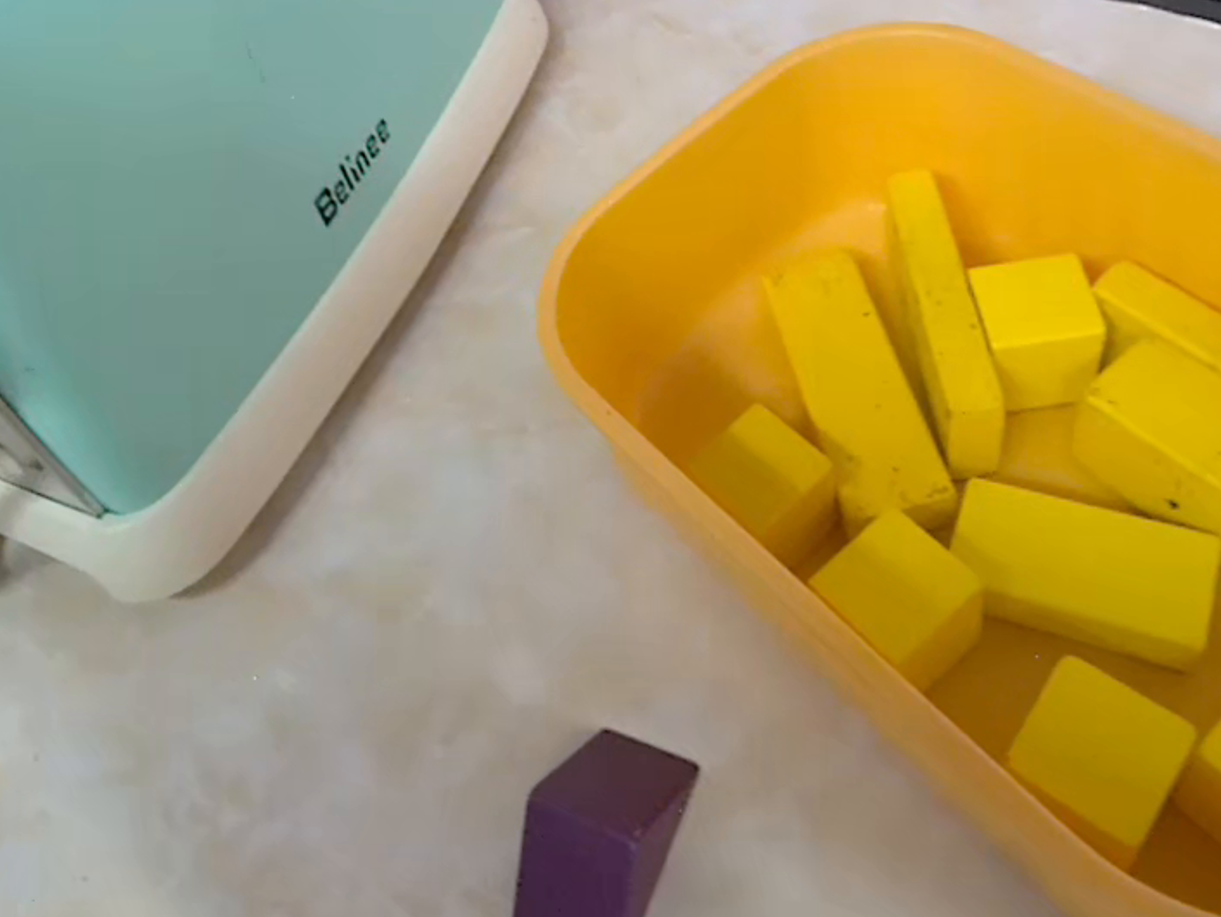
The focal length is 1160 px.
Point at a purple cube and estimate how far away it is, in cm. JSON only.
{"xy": [604, 807], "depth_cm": 28.0}
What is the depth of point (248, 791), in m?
0.331
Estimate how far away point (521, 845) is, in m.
0.283
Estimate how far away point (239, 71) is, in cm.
33.7
